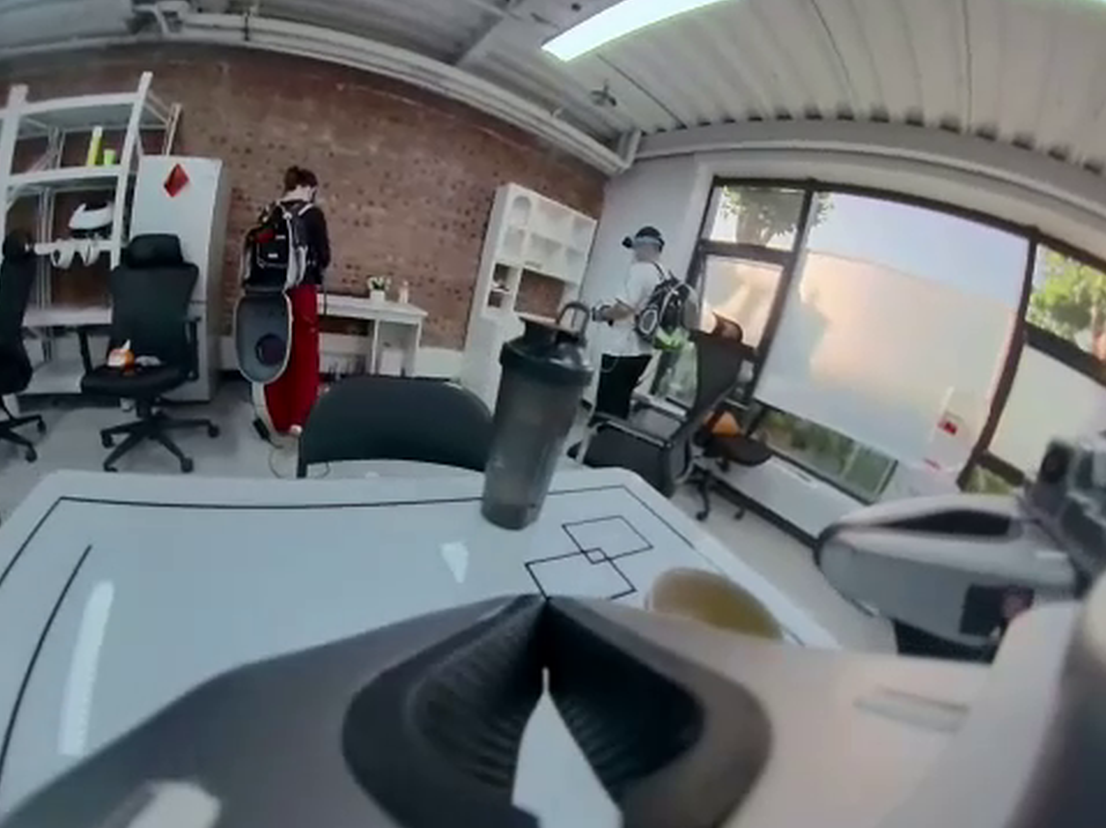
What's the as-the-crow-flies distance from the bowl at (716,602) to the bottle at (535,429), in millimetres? About 234 mm, straight-line.
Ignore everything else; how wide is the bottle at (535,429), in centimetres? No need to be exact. Maybe 8 cm.
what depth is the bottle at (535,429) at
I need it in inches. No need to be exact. It's 13 in away.
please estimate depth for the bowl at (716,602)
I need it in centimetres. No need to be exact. The camera is 28 cm from the bowl at (716,602).
